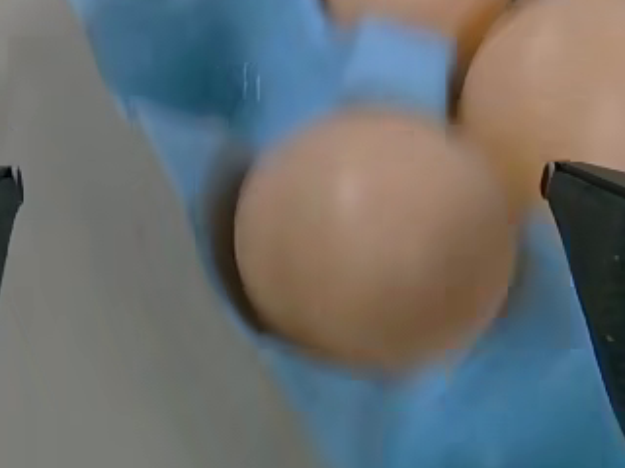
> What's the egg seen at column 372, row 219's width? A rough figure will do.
4 centimeters.
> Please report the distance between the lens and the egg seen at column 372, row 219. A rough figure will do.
10 centimeters.
